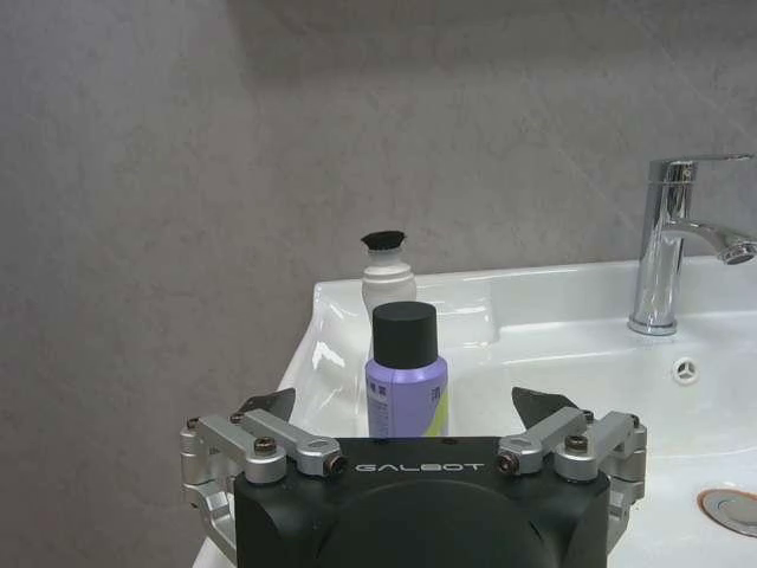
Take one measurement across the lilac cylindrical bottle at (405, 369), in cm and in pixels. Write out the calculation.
True span ≈ 4.2 cm
Opposite edges: (366, 369), (447, 369)
Span in the image = 447 − 366 = 81 px
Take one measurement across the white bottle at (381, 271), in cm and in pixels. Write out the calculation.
True span ≈ 3.6 cm
Opposite edges: (363, 276), (409, 265)
Span in the image = √((409 − 363)² + (276 − 265)²) = 47 px
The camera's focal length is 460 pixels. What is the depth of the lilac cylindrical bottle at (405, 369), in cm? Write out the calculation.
Distance = focal length × true span / span in the image = 460 × 4.2 / 81 = 23.9 cm
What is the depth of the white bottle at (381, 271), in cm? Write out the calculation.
Distance = focal length × true span / span in the image = 460 × 3.6 / 47 = 35.2 cm
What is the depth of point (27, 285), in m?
0.582
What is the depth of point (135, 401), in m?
0.621
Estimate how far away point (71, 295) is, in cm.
58.7
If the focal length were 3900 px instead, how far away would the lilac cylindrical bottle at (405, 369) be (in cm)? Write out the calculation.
Distance = focal length × true span / span in the image = 3900 × 4.2 / 81 = 202.2 cm
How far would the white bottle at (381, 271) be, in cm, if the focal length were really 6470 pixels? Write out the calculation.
Distance = focal length × true span / span in the image = 6470 × 3.6 / 47 = 495.6 cm
